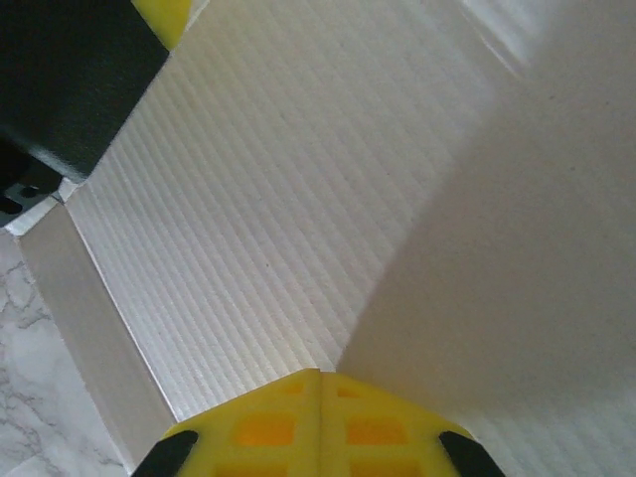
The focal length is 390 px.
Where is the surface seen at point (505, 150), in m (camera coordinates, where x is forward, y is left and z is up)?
(0.075, -0.036, 0.018)

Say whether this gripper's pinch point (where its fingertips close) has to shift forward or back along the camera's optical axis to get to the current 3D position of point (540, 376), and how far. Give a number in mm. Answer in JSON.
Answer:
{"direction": "back", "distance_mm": 17}

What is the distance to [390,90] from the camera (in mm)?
84

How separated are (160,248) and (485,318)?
0.307ft

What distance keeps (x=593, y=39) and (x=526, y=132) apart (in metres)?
0.018

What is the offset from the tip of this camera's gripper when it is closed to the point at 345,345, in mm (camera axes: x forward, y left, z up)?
(2, -6, 11)

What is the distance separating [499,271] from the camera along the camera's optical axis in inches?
3.06

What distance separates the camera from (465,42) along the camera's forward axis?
0.076 m

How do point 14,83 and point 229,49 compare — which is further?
point 229,49

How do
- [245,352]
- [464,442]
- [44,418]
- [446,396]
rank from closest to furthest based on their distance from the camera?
[464,442] → [446,396] → [245,352] → [44,418]

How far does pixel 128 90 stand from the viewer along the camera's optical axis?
0.073 metres

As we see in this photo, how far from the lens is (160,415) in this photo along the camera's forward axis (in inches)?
5.08

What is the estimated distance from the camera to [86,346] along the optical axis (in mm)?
144

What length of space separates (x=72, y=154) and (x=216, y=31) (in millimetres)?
52

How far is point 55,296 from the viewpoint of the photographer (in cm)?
15.0

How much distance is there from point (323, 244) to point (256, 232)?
0.064 ft

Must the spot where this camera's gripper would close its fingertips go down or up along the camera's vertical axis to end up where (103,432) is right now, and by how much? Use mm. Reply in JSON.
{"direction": "down", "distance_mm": 35}

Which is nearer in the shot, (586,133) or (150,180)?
(586,133)

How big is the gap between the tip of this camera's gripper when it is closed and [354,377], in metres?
0.009

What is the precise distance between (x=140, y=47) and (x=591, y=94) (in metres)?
0.080

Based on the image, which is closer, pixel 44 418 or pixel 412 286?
pixel 412 286

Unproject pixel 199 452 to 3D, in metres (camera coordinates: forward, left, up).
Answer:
(0.058, 0.018, -0.032)

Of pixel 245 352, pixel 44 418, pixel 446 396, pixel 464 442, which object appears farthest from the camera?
pixel 44 418

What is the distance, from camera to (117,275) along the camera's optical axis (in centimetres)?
13.1

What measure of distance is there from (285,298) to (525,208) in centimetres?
5.9

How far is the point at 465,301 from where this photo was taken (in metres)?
0.081

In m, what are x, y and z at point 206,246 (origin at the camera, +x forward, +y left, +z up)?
(0.112, 0.032, -0.001)
